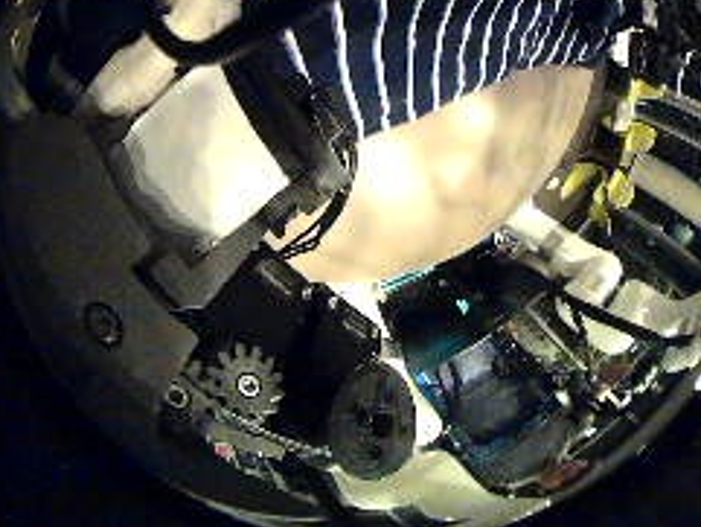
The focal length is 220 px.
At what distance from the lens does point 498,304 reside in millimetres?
496

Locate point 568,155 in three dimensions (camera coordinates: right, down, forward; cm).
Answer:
(231.8, -80.8, 147.2)

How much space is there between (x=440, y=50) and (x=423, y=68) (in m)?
0.025

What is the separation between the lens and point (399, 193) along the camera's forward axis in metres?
0.256

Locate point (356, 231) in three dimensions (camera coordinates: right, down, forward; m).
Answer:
(0.007, -0.039, 0.285)

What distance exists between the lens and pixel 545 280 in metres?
0.466

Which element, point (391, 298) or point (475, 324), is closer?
point (475, 324)

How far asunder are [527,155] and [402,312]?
1.528ft

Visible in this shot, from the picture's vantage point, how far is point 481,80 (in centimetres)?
14.9

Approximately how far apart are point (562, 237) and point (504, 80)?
39.1 centimetres

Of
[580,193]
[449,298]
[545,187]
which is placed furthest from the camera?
[580,193]

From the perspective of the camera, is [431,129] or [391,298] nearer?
[431,129]

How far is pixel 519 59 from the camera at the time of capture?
0.128 meters

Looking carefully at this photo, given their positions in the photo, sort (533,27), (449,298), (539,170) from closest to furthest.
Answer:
(533,27)
(539,170)
(449,298)

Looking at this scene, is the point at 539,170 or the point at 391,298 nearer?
the point at 539,170

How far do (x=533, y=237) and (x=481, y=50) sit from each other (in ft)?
1.488

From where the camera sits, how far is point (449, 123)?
0.645ft

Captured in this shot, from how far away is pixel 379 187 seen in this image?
0.792 feet

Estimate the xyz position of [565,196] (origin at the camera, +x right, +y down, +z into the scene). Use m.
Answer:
(2.784, -0.492, 2.038)

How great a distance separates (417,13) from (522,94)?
0.703 ft

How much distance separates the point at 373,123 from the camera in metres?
0.171

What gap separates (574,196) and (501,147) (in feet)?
11.662

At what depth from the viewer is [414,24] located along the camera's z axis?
0.098 meters
